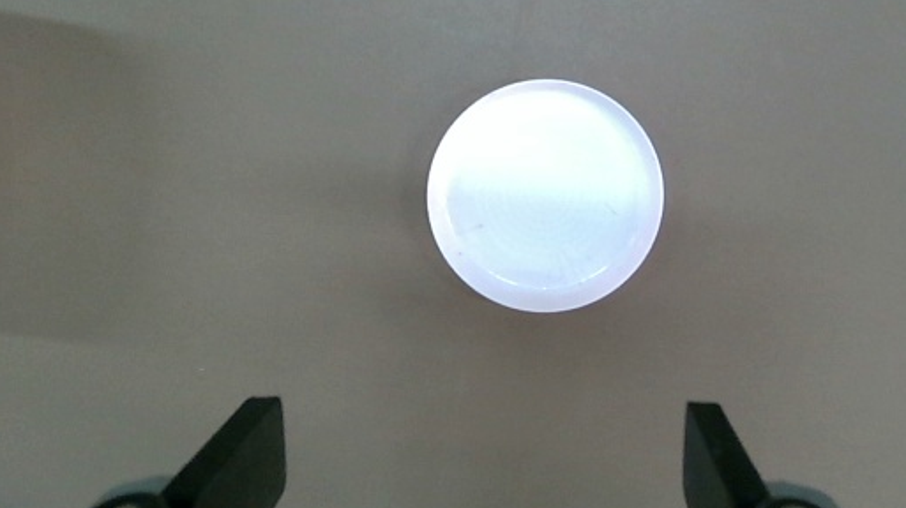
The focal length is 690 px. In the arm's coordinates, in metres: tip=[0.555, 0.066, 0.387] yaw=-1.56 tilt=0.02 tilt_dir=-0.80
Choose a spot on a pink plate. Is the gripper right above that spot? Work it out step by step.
Pink plate: pixel (546, 193)
Going straight down, the gripper lands at: (512, 195)
Gap right in the picture ≈ 0.027 m
Gap up in the picture ≈ 0.002 m
Picture right, in the arm's axes = (cos(yaw), sin(yaw)) = (cos(-1.56), sin(-1.56)) = (0.011, -1.000)
Picture up, in the arm's axes = (-sin(yaw), cos(yaw)) = (1.000, 0.011)
Move = gap right × picture right + gap up × picture up = 0.027 × (0.011, -1.000) + 0.002 × (1.000, 0.011) = (0.002, -0.027) m
New position = tip + move = (0.555, 0.066) + (0.002, -0.027) = (0.557, 0.039) m
Distance to move = √(0.002² + (-0.027)²) = 0.027 m
Lined up (within 0.02 m)? 0.027 ≥ 0.02, so no
